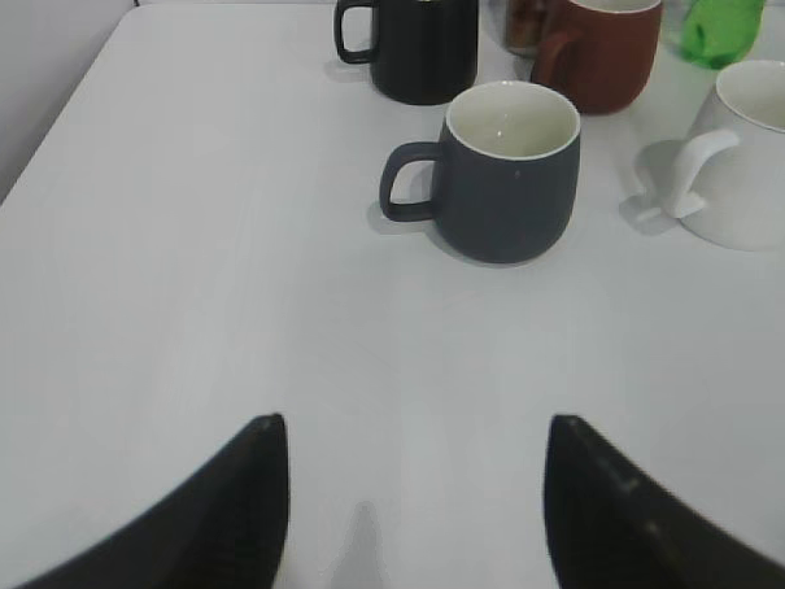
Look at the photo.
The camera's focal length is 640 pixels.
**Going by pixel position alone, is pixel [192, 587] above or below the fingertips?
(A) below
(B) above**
A

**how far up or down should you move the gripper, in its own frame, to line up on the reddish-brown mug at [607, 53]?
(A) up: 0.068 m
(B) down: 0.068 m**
A

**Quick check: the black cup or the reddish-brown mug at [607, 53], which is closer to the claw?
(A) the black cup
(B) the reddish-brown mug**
A

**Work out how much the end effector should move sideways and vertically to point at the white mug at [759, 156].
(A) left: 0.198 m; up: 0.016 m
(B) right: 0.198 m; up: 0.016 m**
B

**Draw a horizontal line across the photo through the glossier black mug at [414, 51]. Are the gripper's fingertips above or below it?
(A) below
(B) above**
A

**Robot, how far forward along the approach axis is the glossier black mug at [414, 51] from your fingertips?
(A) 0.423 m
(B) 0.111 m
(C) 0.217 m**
A

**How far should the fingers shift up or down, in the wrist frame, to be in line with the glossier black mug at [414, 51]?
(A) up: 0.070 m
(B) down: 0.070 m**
A

